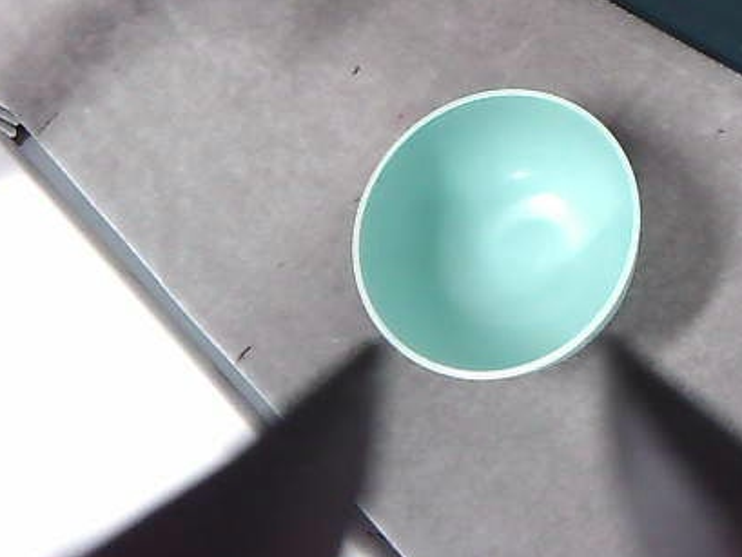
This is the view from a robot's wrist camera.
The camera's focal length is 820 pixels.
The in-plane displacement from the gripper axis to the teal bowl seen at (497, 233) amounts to 0.4 cm right and 9.4 cm down.
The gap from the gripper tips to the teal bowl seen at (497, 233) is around 25.8 cm.
